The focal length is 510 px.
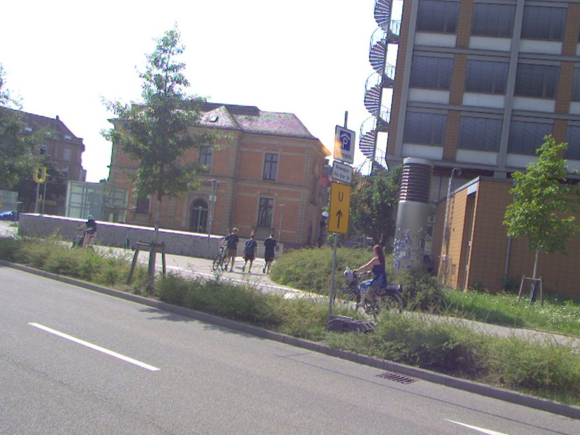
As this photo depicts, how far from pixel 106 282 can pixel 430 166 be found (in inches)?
368

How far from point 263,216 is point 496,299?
37.9 metres

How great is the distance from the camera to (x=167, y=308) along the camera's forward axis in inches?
427

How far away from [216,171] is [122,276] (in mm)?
36394

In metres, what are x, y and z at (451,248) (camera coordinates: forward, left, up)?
(26.10, -8.59, -1.54)

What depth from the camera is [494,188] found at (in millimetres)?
20689

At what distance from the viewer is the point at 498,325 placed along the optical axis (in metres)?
12.2

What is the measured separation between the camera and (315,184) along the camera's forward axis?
50357 millimetres

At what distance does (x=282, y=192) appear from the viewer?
47.9m

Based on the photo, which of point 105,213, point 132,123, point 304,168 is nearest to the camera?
point 132,123

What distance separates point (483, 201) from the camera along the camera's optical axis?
20.7m

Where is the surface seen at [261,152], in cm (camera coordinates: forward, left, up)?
(4882, 247, 572)

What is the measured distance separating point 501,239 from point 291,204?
2869 centimetres

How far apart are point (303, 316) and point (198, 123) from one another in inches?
228

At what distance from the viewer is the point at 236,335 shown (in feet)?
28.9

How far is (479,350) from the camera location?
7.28 m

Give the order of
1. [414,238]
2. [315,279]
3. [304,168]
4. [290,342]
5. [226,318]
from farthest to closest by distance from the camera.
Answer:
[304,168] → [315,279] → [414,238] → [226,318] → [290,342]

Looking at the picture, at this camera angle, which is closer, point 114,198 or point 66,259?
point 66,259

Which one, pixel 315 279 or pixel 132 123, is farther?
pixel 315 279

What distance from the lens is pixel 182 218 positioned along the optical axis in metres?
49.5

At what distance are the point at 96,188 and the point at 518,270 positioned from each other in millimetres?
33435

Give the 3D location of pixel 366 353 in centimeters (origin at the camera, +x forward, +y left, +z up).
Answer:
(774, -119, -204)

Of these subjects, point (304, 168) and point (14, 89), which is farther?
point (304, 168)
